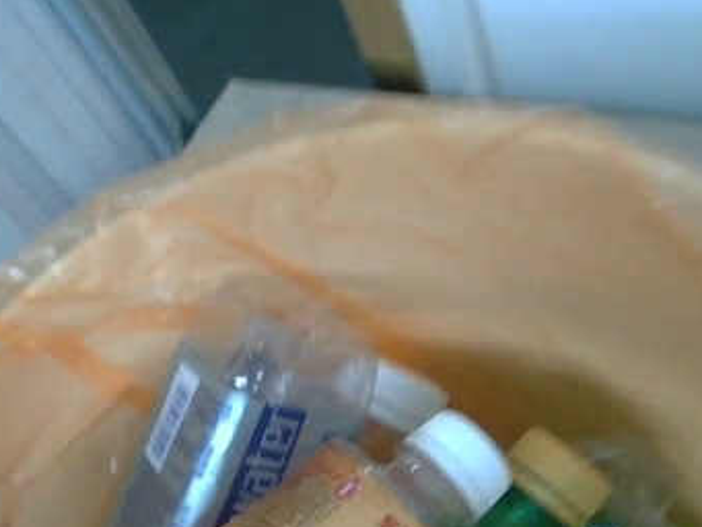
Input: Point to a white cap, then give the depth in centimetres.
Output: x=464, y=464, 22.9 centimeters
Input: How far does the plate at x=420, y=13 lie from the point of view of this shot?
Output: no plate visible
